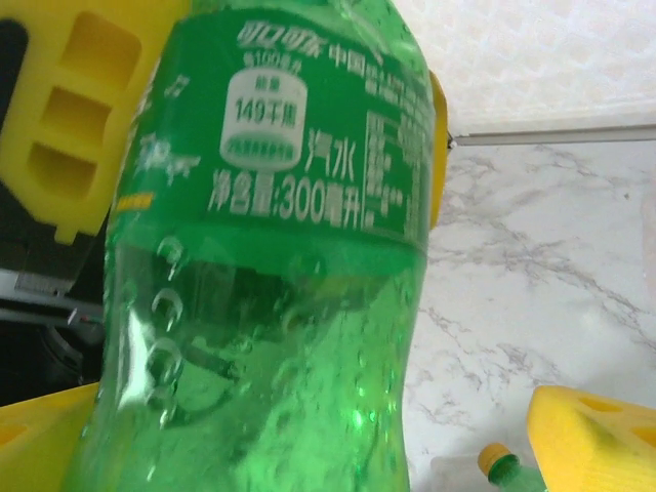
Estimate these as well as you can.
Q1. If a ripple spread out evenly in all directions from the camera, which object would it pass second, the green bottle located at (x=499, y=465) or the label located at (x=329, y=125)?
A1. the green bottle

Q2. Quick one: tapping the label located at (x=329, y=125) to move it nearer the green bottle located at (x=499, y=465). right or left side, as seen in the image?
A2. left

Q3. Which has less clearance from the photo's top edge, the label located at (x=329, y=125) or the green bottle located at (x=499, y=465)?
A3. the label

Q4. Spin the picture half a turn in its own plane. Which side of the label located at (x=329, y=125) is the green bottle located at (x=499, y=465) on then, right or left?
A4. left

